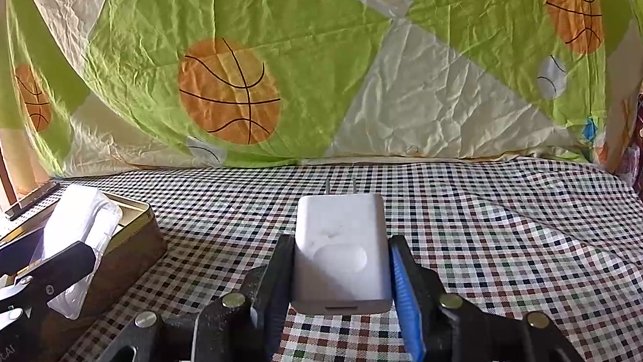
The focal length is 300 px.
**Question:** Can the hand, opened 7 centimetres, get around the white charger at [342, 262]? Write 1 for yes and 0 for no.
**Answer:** 1

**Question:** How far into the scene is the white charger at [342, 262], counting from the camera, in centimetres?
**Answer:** Maybe 10.6 centimetres.

